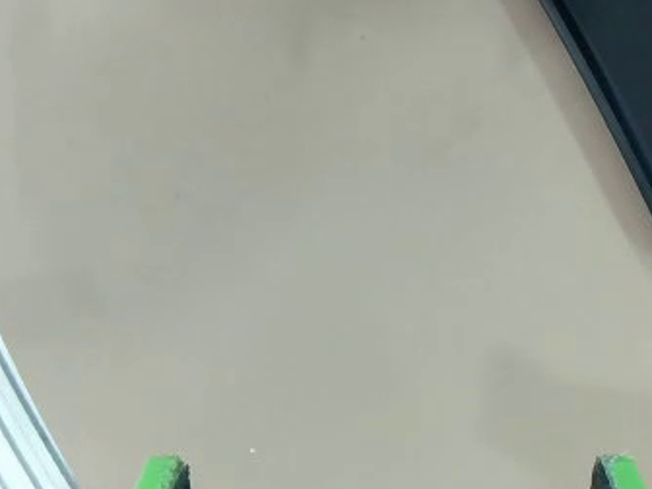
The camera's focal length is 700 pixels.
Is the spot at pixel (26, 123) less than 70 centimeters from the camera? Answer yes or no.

yes

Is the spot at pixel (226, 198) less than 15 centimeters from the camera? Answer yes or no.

no

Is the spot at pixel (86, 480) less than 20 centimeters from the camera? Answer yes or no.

no

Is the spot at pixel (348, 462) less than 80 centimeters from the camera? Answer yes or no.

yes

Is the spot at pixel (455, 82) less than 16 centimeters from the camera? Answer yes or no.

no

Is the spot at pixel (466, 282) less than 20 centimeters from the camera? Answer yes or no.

no

